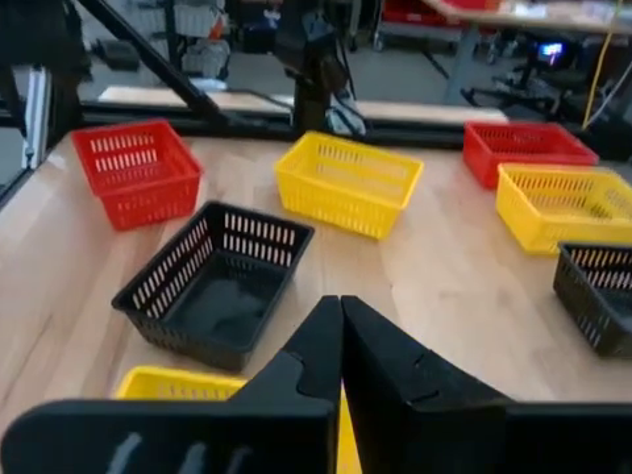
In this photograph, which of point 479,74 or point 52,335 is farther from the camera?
point 479,74

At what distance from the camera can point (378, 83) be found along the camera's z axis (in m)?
3.41

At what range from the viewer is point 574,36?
330.0cm

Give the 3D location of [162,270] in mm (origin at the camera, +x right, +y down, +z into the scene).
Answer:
(-127, 28, 346)

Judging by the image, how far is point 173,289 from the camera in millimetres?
364

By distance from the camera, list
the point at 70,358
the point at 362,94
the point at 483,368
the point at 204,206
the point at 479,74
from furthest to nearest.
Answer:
the point at 479,74
the point at 362,94
the point at 204,206
the point at 483,368
the point at 70,358

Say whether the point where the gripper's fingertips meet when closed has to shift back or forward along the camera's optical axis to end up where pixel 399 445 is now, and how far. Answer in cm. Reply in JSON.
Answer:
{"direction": "back", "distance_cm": 4.8}

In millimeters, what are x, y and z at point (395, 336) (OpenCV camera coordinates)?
(15, 19, 80)

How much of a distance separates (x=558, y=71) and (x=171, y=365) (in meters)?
4.00

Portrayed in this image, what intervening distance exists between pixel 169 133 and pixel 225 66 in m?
2.73

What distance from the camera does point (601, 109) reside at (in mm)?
2789

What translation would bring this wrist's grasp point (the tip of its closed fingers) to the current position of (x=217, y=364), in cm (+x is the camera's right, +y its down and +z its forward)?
(-7.9, 7.6, 20.4)

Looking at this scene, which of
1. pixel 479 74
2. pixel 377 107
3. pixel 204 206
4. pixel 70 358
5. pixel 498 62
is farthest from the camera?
pixel 498 62

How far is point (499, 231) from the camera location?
0.51 m

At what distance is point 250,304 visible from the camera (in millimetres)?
379

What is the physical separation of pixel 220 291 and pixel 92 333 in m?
0.11

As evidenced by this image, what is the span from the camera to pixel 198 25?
262.7 cm

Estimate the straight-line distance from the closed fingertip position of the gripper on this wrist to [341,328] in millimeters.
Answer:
25

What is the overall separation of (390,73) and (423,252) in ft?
11.57

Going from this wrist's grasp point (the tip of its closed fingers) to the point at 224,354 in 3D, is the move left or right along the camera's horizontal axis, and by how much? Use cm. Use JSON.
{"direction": "left", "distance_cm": 7.0}

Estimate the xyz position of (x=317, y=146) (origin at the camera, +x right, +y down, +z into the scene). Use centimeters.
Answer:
(0.2, -11.6, 54.8)

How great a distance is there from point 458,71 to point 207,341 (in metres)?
2.86

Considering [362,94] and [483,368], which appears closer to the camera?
[483,368]

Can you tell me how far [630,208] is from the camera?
19.73 inches

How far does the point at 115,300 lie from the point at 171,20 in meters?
2.63

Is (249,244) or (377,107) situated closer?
(249,244)

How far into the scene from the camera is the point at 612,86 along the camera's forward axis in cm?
286.4
